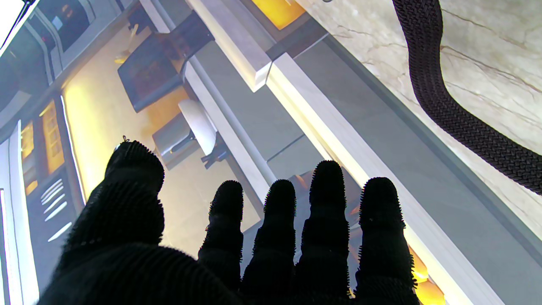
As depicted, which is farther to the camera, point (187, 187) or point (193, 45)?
point (193, 45)

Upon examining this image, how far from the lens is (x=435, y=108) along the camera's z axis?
0.858ft

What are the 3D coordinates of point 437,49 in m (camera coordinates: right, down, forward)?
(0.165, -0.106, 0.219)

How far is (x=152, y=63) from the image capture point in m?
0.567

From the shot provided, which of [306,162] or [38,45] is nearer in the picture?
[306,162]

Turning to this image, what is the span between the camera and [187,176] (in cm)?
46.1

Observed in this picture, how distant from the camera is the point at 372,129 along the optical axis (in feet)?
1.258

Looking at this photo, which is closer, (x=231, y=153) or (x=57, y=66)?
(x=231, y=153)

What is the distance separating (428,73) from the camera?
24.0 centimetres

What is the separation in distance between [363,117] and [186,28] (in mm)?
465

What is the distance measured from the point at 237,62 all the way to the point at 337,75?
208mm

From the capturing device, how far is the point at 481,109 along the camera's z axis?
9.04 inches

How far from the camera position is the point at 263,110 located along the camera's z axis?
0.446m

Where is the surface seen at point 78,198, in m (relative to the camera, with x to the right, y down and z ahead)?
(-0.440, 0.090, 0.543)

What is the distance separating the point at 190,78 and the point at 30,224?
1.834 feet

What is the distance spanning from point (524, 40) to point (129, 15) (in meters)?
0.810

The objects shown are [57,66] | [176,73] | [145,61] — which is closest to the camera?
[176,73]

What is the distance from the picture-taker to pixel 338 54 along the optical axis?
0.432 m

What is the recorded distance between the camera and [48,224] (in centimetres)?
55.9

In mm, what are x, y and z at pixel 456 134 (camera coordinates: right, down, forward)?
(209, -28, 250)

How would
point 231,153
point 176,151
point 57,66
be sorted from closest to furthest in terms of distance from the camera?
point 231,153 → point 176,151 → point 57,66

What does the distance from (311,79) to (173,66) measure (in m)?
0.329

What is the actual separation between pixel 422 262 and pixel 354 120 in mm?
234
